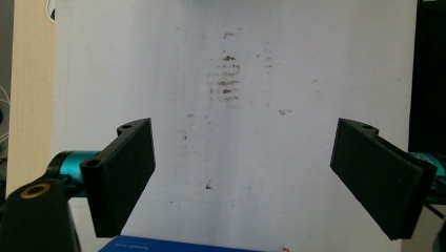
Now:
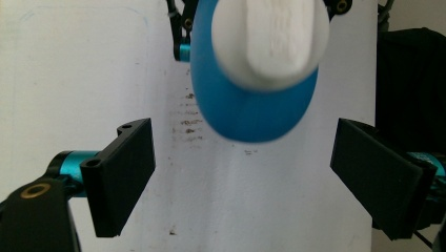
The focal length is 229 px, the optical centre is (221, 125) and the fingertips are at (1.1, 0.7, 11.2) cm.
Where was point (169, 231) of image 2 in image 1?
[206, 185]
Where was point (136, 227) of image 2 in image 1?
[175, 180]
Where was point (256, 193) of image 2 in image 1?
[289, 151]
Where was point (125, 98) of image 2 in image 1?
[166, 61]
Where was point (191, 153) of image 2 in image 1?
[228, 112]
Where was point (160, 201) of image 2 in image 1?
[197, 157]
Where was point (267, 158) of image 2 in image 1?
[301, 117]
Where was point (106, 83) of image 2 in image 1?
[149, 47]
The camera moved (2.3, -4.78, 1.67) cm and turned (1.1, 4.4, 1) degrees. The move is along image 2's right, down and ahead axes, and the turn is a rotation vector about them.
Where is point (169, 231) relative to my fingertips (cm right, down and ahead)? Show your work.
In image 1: (206, 185)
Lens distortion: small
Corrected for the turn = (206, 185) rotated by (-1.1, -4.4, -1) degrees = (189, 191)
Disparity in y = 191 - 231 = -40 px
Pixels from centre = 191 - 125 = 66 px
Depth = (focal length * move down - pixels from centre * move ahead) / disparity = (229 * (-4.78) - 66 * 1.67) / (-40) = (-1094.62 - 110.22) / (-40) = -1204.84 / (-40) = 30.1 cm
Right of the camera ~ -6.9 cm
Down from the camera ~ 14.1 cm
From the fingertips = (right, down, depth) - fingertips = (-6.9, 14.1, 30.1) - (1.1, 0.7, 11.2) = (-8.0, 13.4, 18.9) cm
Would closing now pinch that exact spot? no
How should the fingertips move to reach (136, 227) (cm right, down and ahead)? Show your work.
In image 1: (175, 180)
Lens distortion: small
Corrected for the turn = (175, 180) rotated by (-1.1, -4.4, -1) degrees = (157, 187)
Disparity in y = 187 - 227 = -40 px
Pixels from centre = 187 - 125 = 62 px
Depth = (focal length * move down - pixels from centre * move ahead) / disparity = (229 * (-4.78) - 62 * 1.67) / (-40) = (-1094.62 - 103.54) / (-40) = -1198.16 / (-40) = 30.0 cm
Right of the camera ~ -11.4 cm
Down from the camera ~ 13.6 cm
From the fingertips = (right, down, depth) - fingertips = (-11.4, 13.6, 30.0) - (1.1, 0.7, 11.2) = (-12.5, 12.9, 18.8) cm
Would closing now pinch that exact spot? no
